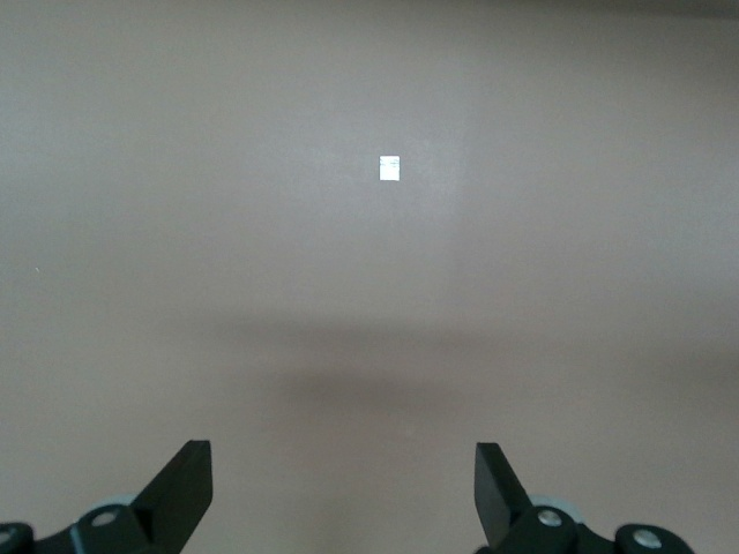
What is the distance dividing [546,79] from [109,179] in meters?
0.566

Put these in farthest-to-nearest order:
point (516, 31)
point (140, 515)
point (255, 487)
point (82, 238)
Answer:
1. point (255, 487)
2. point (82, 238)
3. point (516, 31)
4. point (140, 515)

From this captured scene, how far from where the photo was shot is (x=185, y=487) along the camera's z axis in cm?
12.9

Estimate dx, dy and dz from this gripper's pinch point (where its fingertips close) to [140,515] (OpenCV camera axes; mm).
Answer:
(-49, -3, -52)

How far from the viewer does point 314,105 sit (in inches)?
21.85

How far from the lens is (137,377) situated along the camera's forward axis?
60.3 centimetres

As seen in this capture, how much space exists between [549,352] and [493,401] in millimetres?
99

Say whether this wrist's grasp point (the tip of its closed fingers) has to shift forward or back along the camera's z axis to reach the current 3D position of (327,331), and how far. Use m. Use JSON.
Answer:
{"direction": "forward", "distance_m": 0.429}

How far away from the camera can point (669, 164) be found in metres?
0.563

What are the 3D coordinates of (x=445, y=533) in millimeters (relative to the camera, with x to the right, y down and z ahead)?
(102, 358, 632)

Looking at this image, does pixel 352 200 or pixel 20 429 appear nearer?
pixel 352 200

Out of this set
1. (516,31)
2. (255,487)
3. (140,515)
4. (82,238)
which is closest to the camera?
(140,515)

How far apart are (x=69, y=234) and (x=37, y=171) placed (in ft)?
0.288

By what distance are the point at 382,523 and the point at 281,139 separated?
0.542 m

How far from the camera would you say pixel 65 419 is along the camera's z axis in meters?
0.611

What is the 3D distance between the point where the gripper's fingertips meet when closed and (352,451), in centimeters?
48.4

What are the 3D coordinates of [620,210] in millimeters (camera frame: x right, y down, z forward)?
(318, -92, 571)

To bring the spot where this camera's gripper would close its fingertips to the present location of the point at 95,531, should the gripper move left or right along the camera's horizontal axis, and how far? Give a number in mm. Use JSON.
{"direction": "left", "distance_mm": 52}

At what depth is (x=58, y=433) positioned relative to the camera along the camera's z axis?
24.15 inches

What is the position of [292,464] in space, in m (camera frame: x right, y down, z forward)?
(-0.112, 0.253, 0.619)

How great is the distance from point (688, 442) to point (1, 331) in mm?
947

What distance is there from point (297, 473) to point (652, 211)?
0.589m

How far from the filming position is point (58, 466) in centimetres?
62.0

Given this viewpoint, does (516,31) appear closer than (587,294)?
Yes

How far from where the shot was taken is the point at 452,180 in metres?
0.567

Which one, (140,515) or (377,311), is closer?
(140,515)

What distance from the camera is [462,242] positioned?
0.577 metres
